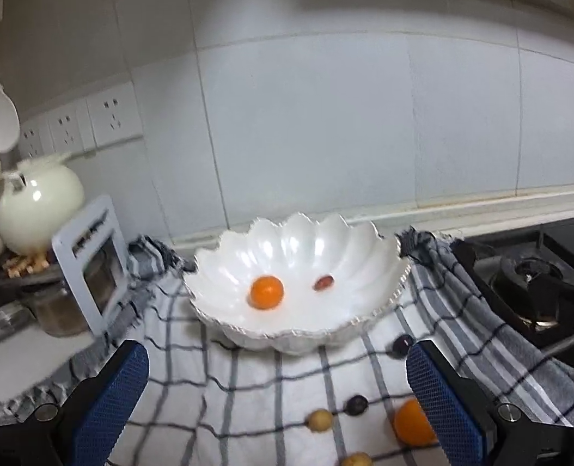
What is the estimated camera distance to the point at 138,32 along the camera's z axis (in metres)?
0.411

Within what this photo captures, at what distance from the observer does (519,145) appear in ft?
1.786

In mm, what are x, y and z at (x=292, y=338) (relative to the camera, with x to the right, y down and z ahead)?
(6, 97, 298)

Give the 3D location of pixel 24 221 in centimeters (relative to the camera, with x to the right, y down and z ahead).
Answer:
(-35.3, -2.0, 35.0)

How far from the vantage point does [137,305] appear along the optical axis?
44.5 cm

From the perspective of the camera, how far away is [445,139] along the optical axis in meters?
0.530

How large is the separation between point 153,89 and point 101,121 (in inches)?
3.97

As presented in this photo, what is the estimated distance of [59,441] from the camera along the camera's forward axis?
0.184ft

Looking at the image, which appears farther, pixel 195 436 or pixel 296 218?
pixel 296 218

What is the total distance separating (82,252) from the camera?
386 millimetres

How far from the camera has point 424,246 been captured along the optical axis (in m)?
0.484

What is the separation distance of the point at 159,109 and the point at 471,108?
1.747 ft

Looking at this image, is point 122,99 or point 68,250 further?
point 122,99

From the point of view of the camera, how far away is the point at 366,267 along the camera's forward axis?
46.8cm

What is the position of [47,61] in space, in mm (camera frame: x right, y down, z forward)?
(-396, -295, 400)

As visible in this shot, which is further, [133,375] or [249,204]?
[249,204]

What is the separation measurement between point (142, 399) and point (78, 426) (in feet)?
0.997

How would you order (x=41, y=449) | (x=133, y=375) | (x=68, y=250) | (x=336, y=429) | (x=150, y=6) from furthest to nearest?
(x=150, y=6), (x=68, y=250), (x=336, y=429), (x=133, y=375), (x=41, y=449)

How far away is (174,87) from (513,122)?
0.618 m

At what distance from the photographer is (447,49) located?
0.462 m

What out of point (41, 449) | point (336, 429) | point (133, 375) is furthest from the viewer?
point (336, 429)

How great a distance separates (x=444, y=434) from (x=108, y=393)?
0.099 meters

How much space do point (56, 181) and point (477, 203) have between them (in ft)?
2.359
